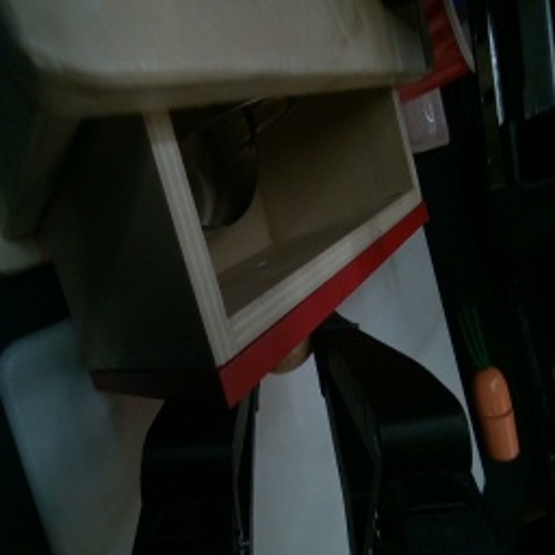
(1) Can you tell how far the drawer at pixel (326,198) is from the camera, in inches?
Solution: 7 in
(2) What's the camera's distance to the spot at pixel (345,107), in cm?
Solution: 17 cm
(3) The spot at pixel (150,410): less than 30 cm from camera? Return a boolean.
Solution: true
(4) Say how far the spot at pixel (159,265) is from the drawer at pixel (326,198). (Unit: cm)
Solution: 12 cm
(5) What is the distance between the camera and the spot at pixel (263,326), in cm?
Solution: 9 cm
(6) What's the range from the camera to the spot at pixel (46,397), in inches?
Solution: 5 in
